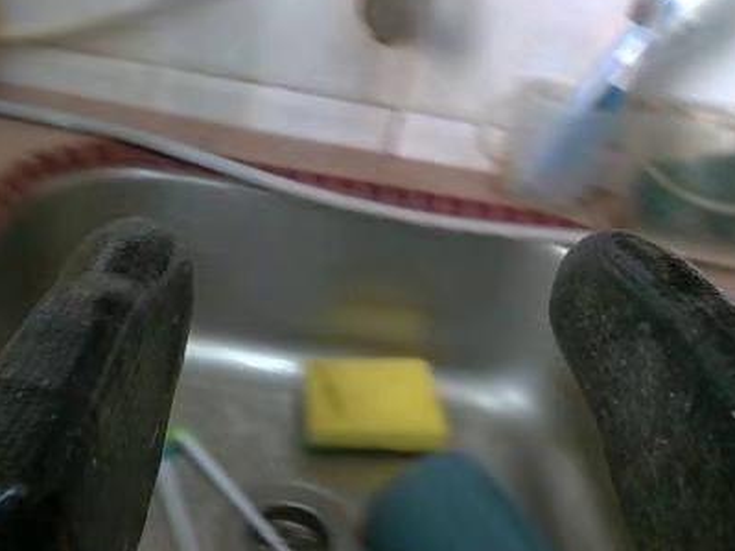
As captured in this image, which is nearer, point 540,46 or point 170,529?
point 170,529

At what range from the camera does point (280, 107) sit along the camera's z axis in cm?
55.2

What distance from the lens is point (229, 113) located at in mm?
553

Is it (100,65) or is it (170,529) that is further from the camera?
(100,65)

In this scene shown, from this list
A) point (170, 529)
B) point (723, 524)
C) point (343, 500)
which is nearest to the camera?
point (723, 524)

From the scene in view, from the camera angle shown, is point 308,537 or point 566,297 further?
point 308,537

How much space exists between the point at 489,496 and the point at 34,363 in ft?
1.240

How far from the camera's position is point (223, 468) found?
0.484 m

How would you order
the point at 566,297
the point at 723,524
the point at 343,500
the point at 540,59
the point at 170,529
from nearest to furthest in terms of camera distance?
the point at 723,524 < the point at 566,297 < the point at 170,529 < the point at 343,500 < the point at 540,59

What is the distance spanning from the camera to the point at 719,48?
536mm

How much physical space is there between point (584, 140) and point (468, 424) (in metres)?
0.215

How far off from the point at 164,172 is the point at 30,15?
0.166 metres

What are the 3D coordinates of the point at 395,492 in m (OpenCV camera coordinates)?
(0.014, 0.117, 0.413)

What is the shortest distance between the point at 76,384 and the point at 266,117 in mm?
511

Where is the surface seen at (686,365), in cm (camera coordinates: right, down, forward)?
(3.1, 0.9, 7.5)

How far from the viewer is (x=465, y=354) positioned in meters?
0.554

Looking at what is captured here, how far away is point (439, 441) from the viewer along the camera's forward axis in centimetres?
51.6

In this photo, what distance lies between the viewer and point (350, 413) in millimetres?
511

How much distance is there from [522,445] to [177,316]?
1.564ft

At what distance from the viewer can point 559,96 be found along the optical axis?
1.656 feet

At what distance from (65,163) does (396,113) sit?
0.799 ft

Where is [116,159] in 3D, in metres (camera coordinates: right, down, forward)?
(-0.167, -0.077, 0.478)

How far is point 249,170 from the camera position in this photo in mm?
488
